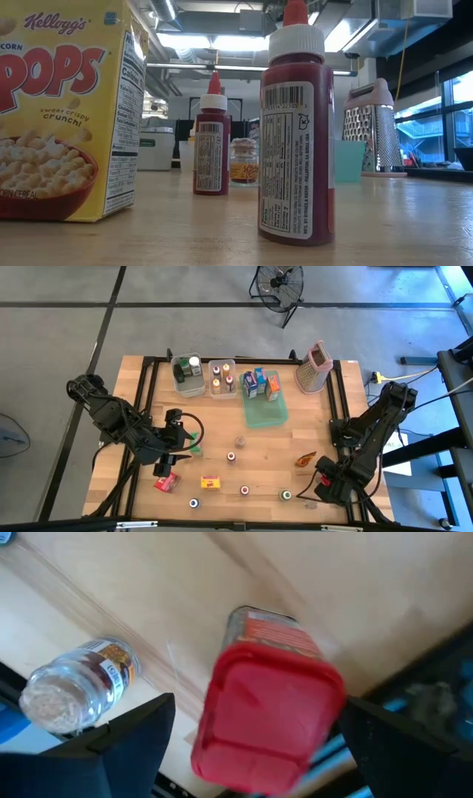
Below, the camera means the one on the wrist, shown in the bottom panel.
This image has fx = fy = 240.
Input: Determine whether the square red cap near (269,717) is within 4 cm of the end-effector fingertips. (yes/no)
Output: yes
